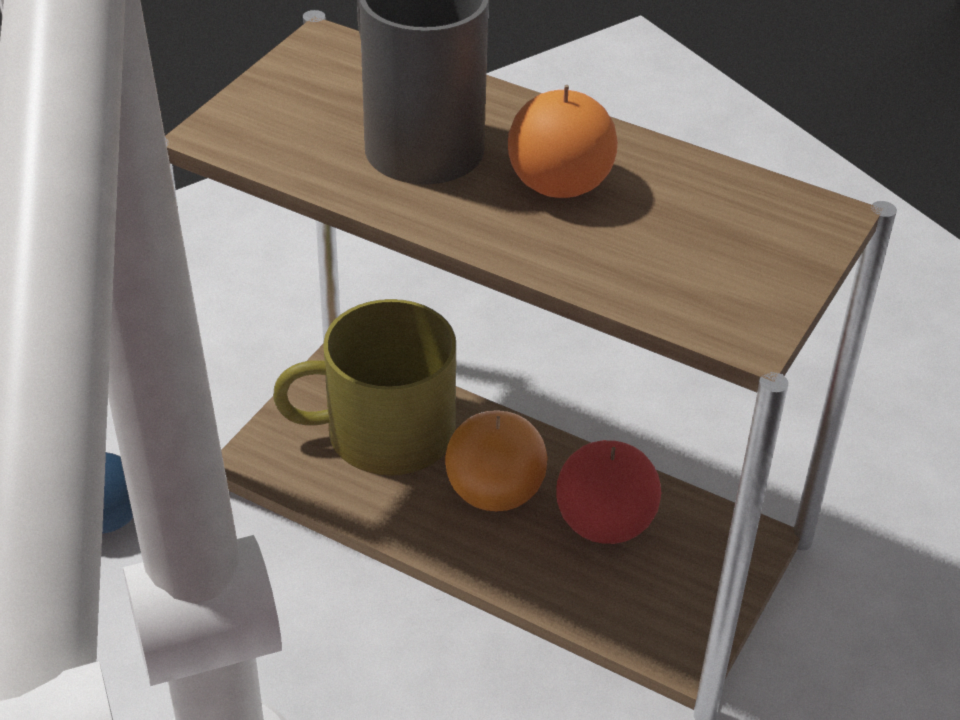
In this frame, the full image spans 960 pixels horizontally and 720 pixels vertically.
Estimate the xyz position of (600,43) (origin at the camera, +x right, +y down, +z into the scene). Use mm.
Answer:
(116, -305, 1543)

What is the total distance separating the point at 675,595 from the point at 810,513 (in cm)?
10.7

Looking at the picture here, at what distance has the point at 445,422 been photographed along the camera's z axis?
110.9 centimetres

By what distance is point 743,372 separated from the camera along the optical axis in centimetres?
79.9

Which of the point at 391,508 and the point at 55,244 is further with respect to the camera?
the point at 391,508

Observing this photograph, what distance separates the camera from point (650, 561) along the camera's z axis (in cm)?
106.4

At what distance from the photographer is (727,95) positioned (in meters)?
1.484

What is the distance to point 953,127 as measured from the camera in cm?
309.0

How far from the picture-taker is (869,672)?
101.7 centimetres

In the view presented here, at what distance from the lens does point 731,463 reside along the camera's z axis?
3.759 ft

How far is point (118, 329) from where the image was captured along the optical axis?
73.6 cm

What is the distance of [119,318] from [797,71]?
2672 mm

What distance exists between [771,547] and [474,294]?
33.3cm

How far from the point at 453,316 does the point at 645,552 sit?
0.278 metres

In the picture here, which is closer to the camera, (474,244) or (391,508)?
(474,244)

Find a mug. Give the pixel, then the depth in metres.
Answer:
[383, 413], 1.073 metres

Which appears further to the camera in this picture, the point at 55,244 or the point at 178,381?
the point at 178,381

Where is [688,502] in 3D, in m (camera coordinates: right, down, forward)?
(0.144, 0.098, 1.103)
